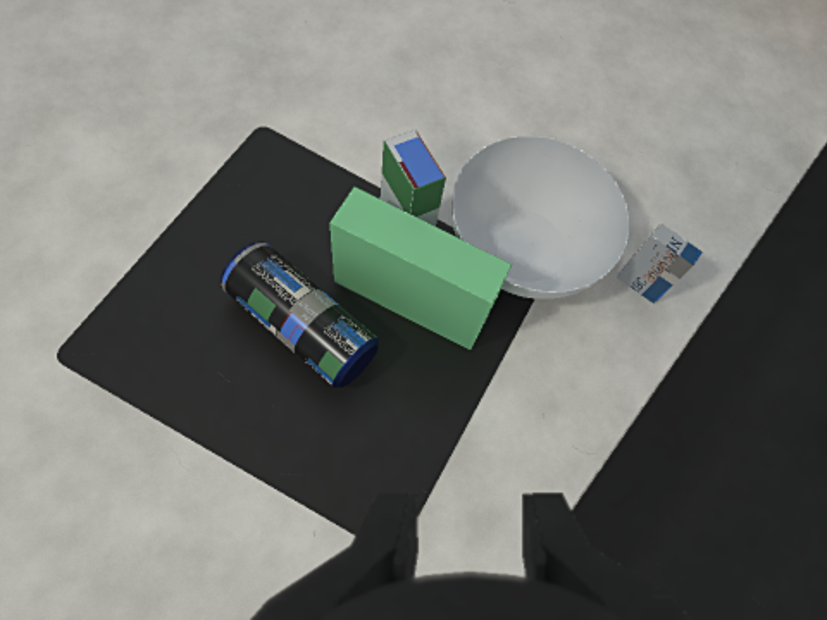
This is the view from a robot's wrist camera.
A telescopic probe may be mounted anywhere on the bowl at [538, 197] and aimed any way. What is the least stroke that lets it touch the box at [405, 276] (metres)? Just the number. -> 0.004
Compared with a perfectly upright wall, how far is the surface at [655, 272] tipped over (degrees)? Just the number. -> 0
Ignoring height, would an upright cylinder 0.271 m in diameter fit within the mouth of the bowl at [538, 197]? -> no
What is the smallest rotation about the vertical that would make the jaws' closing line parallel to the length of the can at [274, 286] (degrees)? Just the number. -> 40
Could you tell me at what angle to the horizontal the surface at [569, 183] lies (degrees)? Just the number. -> 57
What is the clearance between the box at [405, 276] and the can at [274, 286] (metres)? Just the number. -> 0.022
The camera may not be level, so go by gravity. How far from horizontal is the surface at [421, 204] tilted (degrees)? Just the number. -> 90
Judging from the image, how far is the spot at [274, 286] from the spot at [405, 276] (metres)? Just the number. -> 0.106
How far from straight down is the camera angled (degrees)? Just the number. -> 23
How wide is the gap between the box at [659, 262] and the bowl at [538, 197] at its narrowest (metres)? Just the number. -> 0.016
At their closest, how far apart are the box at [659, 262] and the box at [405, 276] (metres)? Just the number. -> 0.137
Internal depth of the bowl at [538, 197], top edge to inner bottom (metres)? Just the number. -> 0.064
